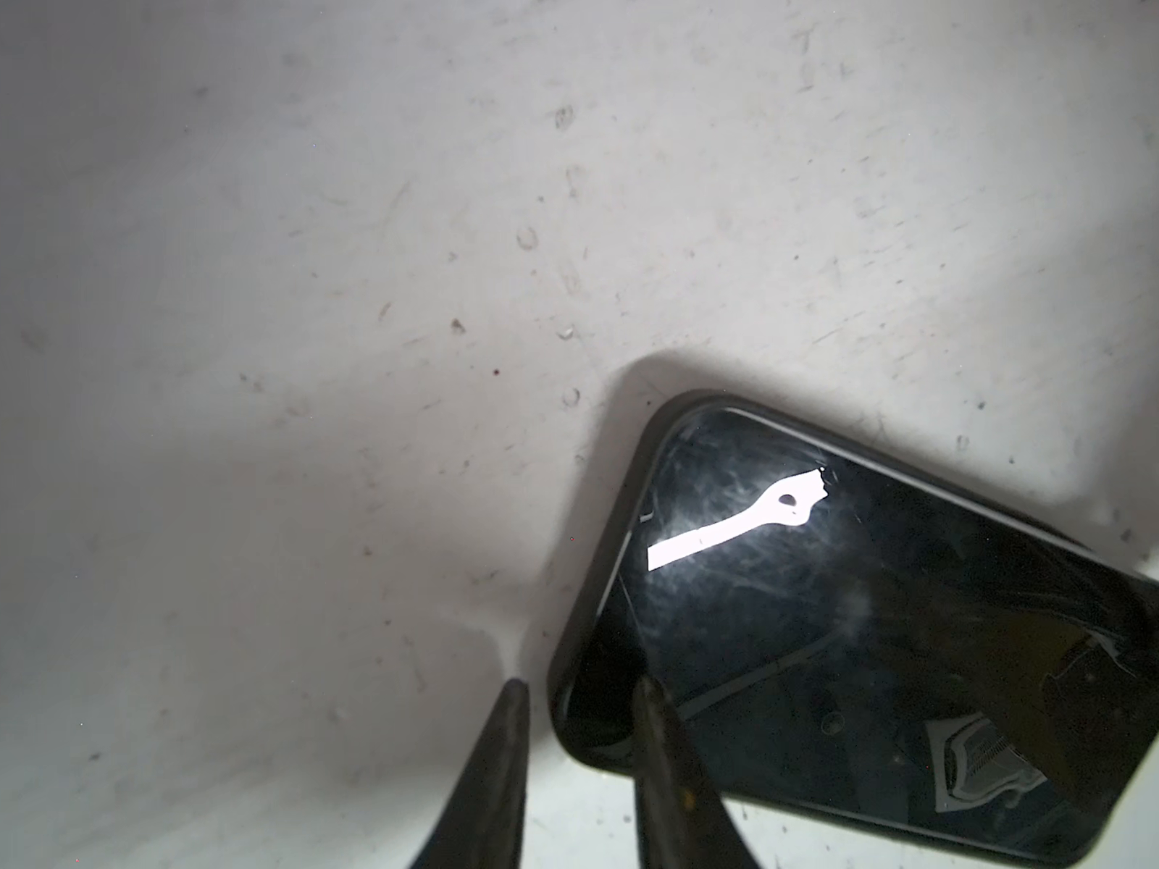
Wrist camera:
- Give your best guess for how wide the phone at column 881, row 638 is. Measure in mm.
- Approx. 74 millimetres.
